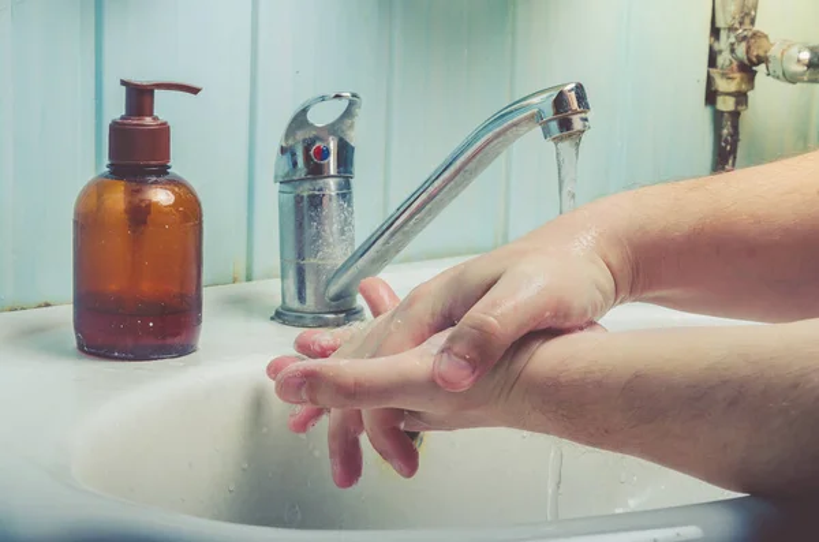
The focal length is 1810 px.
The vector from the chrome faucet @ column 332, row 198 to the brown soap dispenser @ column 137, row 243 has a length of 0.145 meters.
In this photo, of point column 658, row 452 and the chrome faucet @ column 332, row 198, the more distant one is the chrome faucet @ column 332, row 198.
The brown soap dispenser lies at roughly 0.995 meters from the camera.
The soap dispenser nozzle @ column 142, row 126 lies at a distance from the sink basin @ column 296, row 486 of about 0.222 meters.
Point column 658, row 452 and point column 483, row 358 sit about 0.097 meters from each other.
